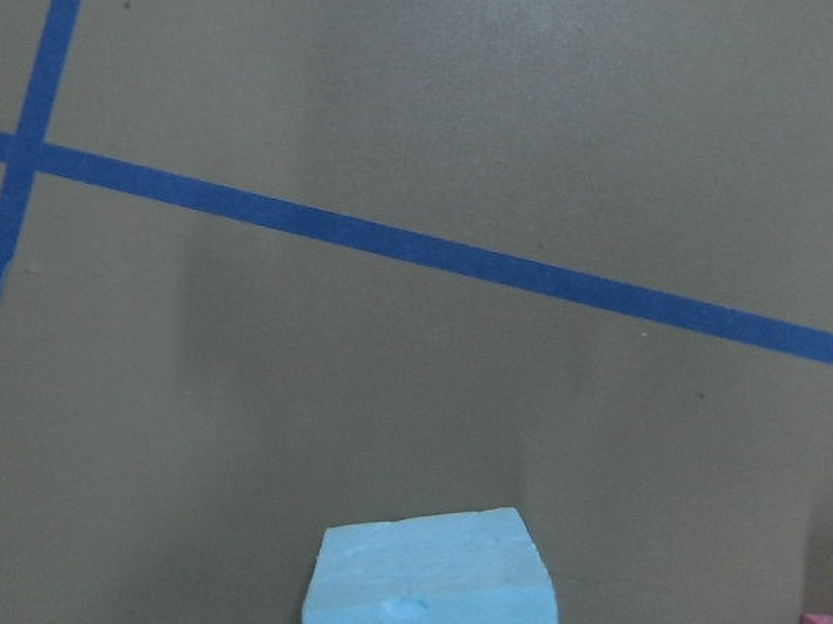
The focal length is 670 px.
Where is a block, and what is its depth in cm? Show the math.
Position in the image: (464, 566)
Edge pixels: (315, 565), (543, 565)
Apparent size = 543 − 315 = 228 px
True size ≈ 6.3 cm
Depth = focal length × true size / apparent size = 670 × 6.3 / 228 = 18.5 cm
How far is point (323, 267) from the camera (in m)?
0.221
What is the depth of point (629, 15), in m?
0.222
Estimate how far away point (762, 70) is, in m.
0.221
